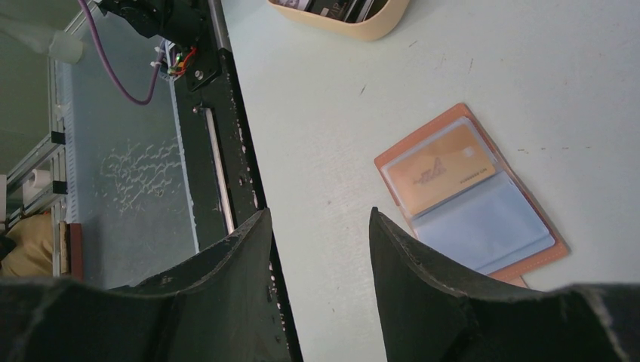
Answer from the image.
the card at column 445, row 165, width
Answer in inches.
2.3 in, roughly.
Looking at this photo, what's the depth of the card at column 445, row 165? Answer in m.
The card at column 445, row 165 sits about 0.305 m away.
